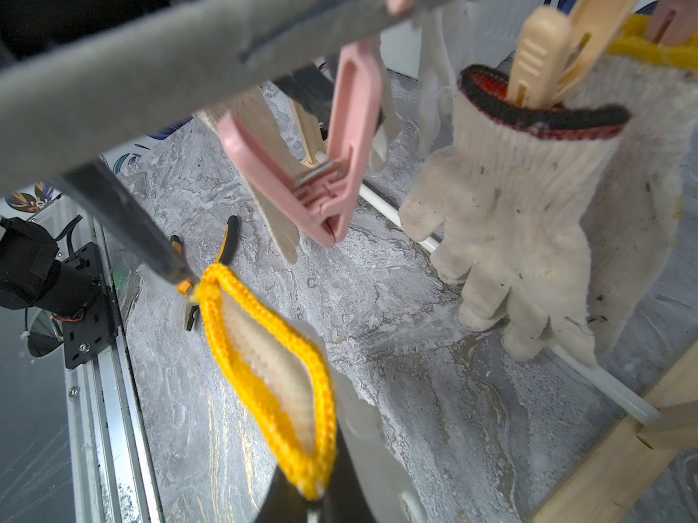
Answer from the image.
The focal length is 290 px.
How much farther off is the spot at (113, 368) than the red-black cuff seen at (556, 120), in millimeters? Roughly is fine. Format: JSON
=> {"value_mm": 243}
Tell me the distance from the camera to the spot at (503, 478). In millimeters, please. Roughly is fine. Format: JSON
=> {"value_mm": 257}
Who is nearer to the camera, the cream clip seen at (535, 58) or the spot at (625, 79)? Format: JSON
=> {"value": "cream clip seen at (535, 58)"}
does the camera sit more than 63 mm from the spot at (537, 65)
Format: JSON
=> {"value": true}
